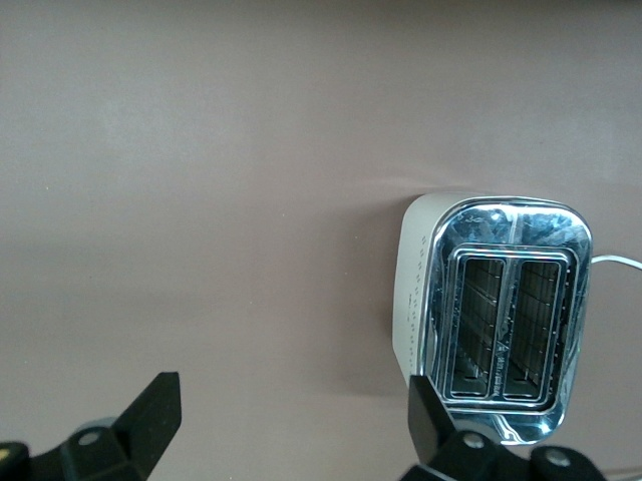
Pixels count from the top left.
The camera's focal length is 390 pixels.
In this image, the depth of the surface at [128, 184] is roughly 0.532 meters.
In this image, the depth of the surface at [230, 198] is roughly 0.534 meters.
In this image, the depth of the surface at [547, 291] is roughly 0.376 meters.
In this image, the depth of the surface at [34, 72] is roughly 0.510 meters.
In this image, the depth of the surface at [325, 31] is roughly 0.500 meters.
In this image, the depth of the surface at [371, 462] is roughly 0.595 meters.
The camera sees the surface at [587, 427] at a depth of 0.583 meters.
